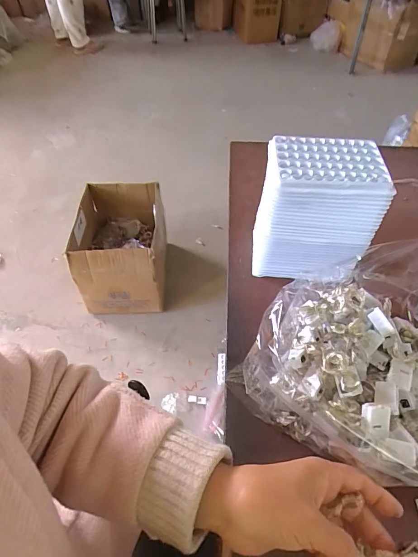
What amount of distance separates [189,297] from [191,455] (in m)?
1.13

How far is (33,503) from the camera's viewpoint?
21.7cm

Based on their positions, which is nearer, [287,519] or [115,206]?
[287,519]

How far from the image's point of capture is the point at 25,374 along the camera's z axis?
0.29 m

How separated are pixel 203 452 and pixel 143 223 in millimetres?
1243

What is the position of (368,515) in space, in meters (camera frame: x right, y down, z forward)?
(0.129, 0.191, 0.291)

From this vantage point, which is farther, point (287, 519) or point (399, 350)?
point (399, 350)

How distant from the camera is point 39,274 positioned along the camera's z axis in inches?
55.34

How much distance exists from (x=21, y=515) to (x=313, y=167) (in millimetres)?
392

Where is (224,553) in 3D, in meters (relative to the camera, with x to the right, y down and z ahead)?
(0.013, 0.237, 0.309)

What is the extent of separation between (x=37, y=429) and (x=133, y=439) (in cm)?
8.1

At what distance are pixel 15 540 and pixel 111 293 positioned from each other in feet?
3.43

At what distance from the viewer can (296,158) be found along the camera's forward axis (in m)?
0.41

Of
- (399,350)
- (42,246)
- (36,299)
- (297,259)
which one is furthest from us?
(42,246)

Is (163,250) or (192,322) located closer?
(192,322)

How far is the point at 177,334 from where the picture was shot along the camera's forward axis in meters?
1.25

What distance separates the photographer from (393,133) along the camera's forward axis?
1.70m

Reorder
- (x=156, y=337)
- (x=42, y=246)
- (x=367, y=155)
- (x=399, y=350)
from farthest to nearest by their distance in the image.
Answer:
(x=42, y=246) > (x=156, y=337) > (x=367, y=155) > (x=399, y=350)

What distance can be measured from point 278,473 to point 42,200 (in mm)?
1696

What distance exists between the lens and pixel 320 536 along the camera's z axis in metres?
0.24

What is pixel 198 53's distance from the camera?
8.280 ft

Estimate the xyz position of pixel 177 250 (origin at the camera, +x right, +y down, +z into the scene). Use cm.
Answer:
(-13.5, -12.2, 154.8)

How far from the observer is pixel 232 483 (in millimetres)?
265
